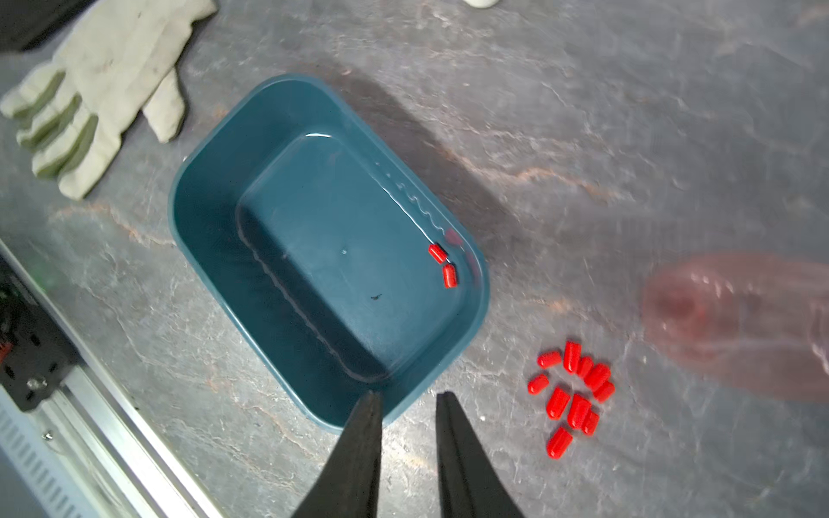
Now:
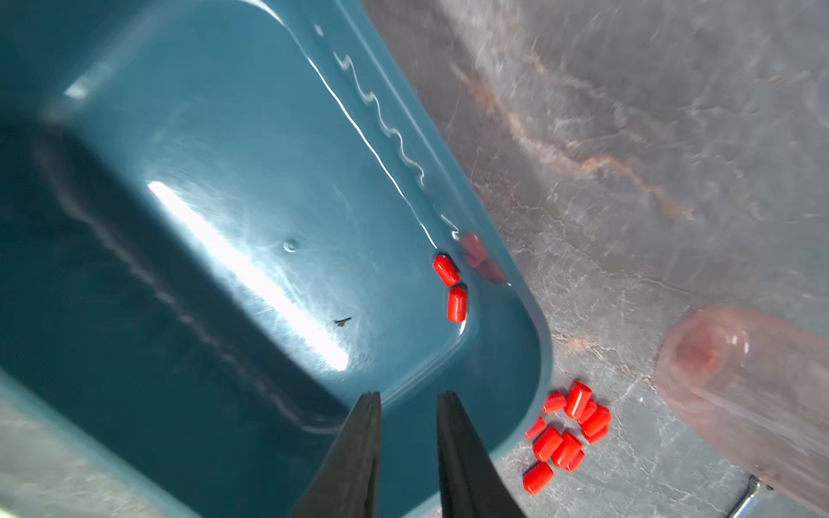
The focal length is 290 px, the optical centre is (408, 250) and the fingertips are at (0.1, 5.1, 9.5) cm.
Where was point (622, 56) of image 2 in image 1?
[525, 114]
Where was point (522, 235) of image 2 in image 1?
[488, 227]
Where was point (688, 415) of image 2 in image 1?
[707, 375]
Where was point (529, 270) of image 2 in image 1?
[499, 250]
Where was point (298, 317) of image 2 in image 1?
[349, 297]
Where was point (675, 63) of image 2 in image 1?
[562, 109]
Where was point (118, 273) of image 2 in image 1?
[260, 273]
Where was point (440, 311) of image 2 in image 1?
[439, 281]
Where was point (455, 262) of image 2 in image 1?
[445, 249]
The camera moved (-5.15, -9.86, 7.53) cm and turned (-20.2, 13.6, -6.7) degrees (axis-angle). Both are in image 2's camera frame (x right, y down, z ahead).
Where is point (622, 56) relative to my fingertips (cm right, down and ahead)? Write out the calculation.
In image 1: (525, 114)
Lens distortion: small
Without the rotation = (525, 114) rotated by (20.2, -13.6, 6.7) degrees = (493, -8)
Parallax in x = 493 − 622 = -129 px
Pixels from centre = 493 − 408 = 85 px
Depth = (focal length × move right − pixels from centre × move ahead) ÷ parallax = (290 × (-5.15) − 85 × 7.53) ÷ (-129) = (-1493.5 − 640.05) ÷ (-129) = -2133.55 ÷ (-129) = 16.5 cm
Right of the camera ≈ 12.2 cm
Down from the camera ≈ -10.3 cm
From the fingertips = (right, down, depth) − fingertips = (12.2, -10.3, 16.5) − (0.1, 5.1, 9.5) = (12.1, -15.4, 7.0) cm
Between the fingers? no
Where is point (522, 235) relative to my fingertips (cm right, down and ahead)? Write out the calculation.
In image 1: (488, 227)
Lens distortion: small
Without the rotation = (488, 227) rotated by (20.2, -13.6, 6.7) degrees = (429, 126)
Parallax in y = 126 − 235 = -109 px
Pixels from centre = 126 − 250 = -124 px
Depth = (focal length × move down − pixels from centre × move ahead) ÷ parallax = (290 × (-9.86) − (-124) × 7.53) ÷ (-109) = (-2859.4 − (-933.72)) ÷ (-109) = -1925.68 ÷ (-109) = 17.7 cm
Right of the camera = (x − centre x) × depth ÷ focal length = (522 − 408) × 17.7 ÷ 290 = 7.0 cm
Down from the camera = (y − centre y) × depth ÷ focal length = (235 − 250) × 17.7 ÷ 290 = -0.9 cm
From the fingertips = (right, down, depth) − fingertips = (7.0, -0.9, 17.7) − (0.1, 5.1, 9.5) = (6.9, -6.0, 8.2) cm
Between the fingers? no
